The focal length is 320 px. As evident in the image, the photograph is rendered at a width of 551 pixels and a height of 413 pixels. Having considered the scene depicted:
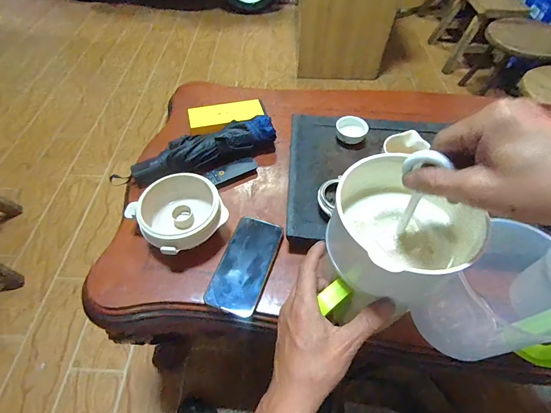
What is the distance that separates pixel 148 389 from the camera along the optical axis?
778 millimetres

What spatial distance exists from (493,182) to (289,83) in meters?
1.39

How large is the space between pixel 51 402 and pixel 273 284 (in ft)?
2.33

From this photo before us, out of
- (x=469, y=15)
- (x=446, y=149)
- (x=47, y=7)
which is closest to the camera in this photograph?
(x=446, y=149)

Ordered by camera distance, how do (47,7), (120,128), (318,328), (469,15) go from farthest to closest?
1. (47,7)
2. (469,15)
3. (120,128)
4. (318,328)

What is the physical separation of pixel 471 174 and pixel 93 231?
43.88 inches

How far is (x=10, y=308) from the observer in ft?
2.90

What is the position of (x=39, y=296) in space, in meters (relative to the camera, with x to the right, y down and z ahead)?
(-0.697, 0.265, 0.915)

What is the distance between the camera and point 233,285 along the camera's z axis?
45.8 cm

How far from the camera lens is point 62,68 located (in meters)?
1.49

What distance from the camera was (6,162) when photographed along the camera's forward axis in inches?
43.71

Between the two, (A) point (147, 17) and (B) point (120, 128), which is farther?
(A) point (147, 17)

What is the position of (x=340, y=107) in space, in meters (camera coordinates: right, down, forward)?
(0.143, -0.219, 0.710)

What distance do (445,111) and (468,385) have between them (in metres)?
0.67

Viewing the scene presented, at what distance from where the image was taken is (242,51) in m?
1.78

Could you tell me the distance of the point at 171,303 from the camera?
0.46 metres

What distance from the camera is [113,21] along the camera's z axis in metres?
2.02

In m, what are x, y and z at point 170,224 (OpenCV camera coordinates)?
(-0.165, 0.028, 0.492)

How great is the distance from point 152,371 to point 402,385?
1.951ft

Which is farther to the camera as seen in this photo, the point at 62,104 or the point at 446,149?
the point at 62,104

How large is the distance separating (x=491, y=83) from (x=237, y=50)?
50.53 inches

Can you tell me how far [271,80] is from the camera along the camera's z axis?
58.36 inches

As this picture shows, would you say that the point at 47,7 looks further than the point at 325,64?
Yes
